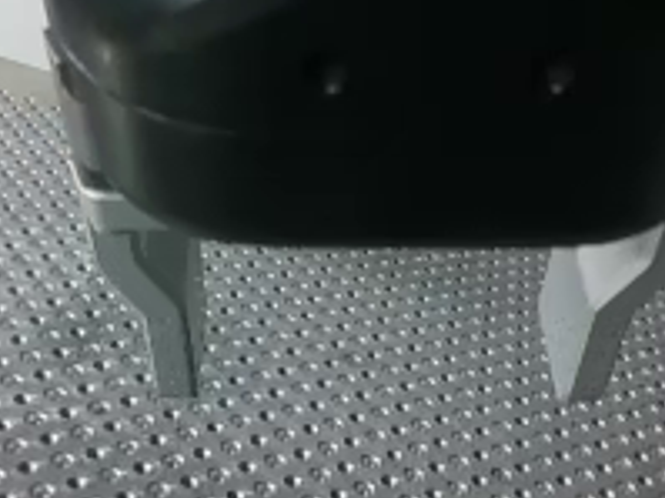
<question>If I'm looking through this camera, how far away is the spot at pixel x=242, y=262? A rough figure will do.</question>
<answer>Close to 58 cm.</answer>
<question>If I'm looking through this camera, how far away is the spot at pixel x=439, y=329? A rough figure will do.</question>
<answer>Close to 57 cm.</answer>
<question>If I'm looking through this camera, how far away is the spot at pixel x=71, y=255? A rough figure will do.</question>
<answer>Close to 55 cm.</answer>
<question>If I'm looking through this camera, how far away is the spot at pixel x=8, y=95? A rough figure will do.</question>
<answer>Close to 72 cm.</answer>
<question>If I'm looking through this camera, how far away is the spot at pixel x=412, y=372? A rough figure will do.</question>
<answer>Close to 52 cm.</answer>
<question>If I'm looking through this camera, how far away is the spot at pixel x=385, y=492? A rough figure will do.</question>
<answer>Close to 43 cm.</answer>
